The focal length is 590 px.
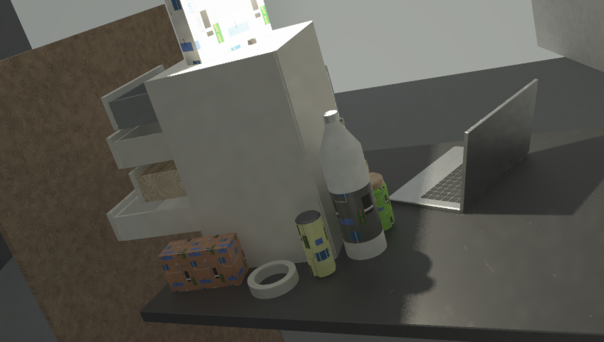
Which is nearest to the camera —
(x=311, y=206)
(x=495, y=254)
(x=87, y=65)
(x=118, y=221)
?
(x=495, y=254)

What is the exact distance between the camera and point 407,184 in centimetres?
146.4

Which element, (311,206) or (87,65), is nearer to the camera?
(311,206)

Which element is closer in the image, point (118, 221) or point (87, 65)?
point (118, 221)

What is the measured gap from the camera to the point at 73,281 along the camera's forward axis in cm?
149.5

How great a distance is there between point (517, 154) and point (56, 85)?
1157 mm

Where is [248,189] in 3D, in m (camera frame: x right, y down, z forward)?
(-0.112, 0.038, 1.237)

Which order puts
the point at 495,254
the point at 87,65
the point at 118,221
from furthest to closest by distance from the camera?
the point at 87,65 > the point at 118,221 > the point at 495,254

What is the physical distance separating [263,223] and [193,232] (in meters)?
0.713

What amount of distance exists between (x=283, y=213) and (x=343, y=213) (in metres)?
0.135

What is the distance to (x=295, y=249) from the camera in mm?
1270

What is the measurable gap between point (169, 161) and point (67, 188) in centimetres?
28.6

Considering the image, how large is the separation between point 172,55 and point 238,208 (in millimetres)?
825

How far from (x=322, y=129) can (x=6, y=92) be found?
745mm

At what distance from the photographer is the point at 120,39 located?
170.0cm

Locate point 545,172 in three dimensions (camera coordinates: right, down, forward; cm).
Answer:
(55.7, 0.4, 134.6)

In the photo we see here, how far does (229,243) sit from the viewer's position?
4.097 ft

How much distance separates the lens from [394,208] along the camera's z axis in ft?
4.573

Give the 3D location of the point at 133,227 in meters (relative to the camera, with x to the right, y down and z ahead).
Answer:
(-0.397, 0.134, 1.386)

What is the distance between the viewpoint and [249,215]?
1264 millimetres

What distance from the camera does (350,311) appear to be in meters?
1.066

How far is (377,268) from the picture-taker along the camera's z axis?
1.171 metres
